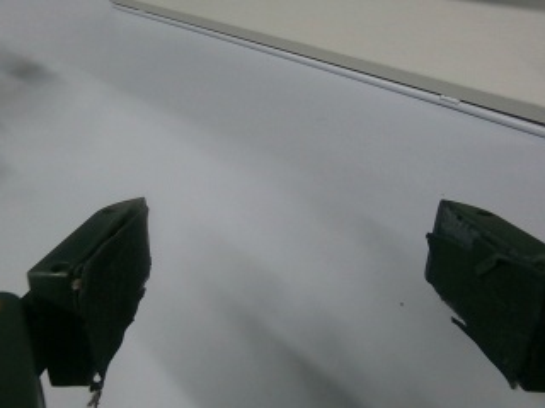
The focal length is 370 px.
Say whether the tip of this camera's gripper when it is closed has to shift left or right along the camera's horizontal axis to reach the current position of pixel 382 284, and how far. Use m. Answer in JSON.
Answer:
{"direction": "right", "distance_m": 0.043}

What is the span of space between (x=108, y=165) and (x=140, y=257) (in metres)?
0.160

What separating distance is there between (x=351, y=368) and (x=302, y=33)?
0.690ft

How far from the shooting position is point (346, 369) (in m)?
0.137

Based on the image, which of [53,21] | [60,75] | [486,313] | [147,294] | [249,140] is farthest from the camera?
[53,21]

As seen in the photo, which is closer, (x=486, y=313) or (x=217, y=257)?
(x=486, y=313)

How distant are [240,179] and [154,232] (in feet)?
0.177

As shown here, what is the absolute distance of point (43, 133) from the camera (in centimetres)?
25.5

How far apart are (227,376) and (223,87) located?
0.186 meters

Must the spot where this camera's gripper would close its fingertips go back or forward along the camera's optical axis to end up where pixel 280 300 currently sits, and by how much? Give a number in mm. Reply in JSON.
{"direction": "forward", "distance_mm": 44}

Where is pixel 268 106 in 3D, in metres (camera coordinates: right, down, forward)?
(-0.003, -0.062, 0.235)

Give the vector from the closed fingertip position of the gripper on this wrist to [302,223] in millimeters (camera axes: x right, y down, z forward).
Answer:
(12, 1, 66)

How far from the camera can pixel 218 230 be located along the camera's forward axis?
0.602ft

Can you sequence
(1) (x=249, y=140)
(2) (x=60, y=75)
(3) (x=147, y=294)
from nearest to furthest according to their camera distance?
1. (3) (x=147, y=294)
2. (1) (x=249, y=140)
3. (2) (x=60, y=75)

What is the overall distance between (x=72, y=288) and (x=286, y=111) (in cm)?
18.7

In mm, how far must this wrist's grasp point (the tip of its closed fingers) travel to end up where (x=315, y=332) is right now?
57

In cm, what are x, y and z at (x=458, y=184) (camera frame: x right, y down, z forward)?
(8.7, -0.9, 17.8)

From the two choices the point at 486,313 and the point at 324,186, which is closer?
the point at 486,313

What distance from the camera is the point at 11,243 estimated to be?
19.8 cm

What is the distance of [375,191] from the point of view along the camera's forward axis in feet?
0.601

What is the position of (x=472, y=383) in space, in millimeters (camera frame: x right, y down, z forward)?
(68, 61, 129)

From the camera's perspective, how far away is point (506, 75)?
19.3cm

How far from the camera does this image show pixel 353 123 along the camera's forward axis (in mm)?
214

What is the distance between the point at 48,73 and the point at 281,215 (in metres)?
0.260

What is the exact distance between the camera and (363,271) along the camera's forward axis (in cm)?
15.9

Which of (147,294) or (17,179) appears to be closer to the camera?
(147,294)

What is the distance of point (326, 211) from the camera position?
18.0 centimetres
